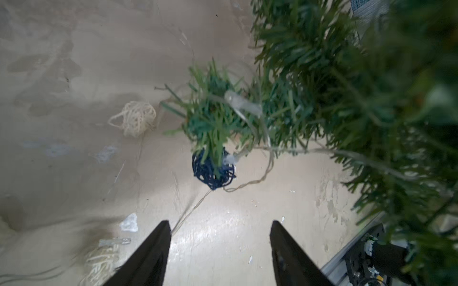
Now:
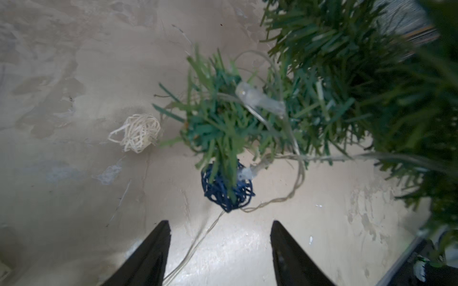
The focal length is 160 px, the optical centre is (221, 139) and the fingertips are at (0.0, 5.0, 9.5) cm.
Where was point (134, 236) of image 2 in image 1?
[128, 209]
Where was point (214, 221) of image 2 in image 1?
[200, 199]
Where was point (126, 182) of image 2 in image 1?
[121, 162]
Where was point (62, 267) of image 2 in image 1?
[63, 232]
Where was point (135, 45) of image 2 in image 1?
[131, 29]
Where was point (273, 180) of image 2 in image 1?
[250, 165]
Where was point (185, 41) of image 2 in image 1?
[180, 29]
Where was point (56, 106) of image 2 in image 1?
[53, 86]
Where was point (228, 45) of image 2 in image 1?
[222, 38]
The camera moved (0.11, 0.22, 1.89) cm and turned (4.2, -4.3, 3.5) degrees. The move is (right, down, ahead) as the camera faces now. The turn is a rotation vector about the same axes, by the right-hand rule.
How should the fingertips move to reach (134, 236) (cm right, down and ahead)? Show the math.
Match in image 1: (128, 209)
Lens distortion: small
Corrected for the turn = (128, 209) rotated by (-4.2, 4.3, -3.5) degrees = (145, 226)
Disparity in x = 145 − 134 = 11 px
Pixels from centre = 145 − 221 = -76 px
Depth = (focal length × move right − pixels from centre × move ahead) / disparity = (160 × 0.11 − (-76) × 1.89) / 11 = (17.6 − (-143.64)) / 11 = 161.24 / 11 = 14.7 cm
Right of the camera ≈ -8.0 cm
Down from the camera ≈ 8.4 cm
From the fingertips = (right, down, depth) − fingertips = (-8.0, 8.4, 14.7) − (0.0, 5.0, 9.5) = (-8.0, 3.4, 5.2) cm
Between the fingers? no
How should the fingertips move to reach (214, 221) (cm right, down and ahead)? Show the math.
Match in image 1: (200, 199)
Lens distortion: small
Corrected for the turn = (200, 199) rotated by (-4.2, 4.3, -3.5) degrees = (216, 213)
Disparity in y = 213 − 221 = -8 px, too small to triangulate
Depth ≈ 17.7 cm
Right of the camera ≈ -0.7 cm
Down from the camera ≈ 8.5 cm
From the fingertips = (right, down, depth) − fingertips = (-0.7, 8.5, 17.7) − (0.0, 5.0, 9.5) = (-0.7, 3.5, 8.2) cm
Between the fingers? no
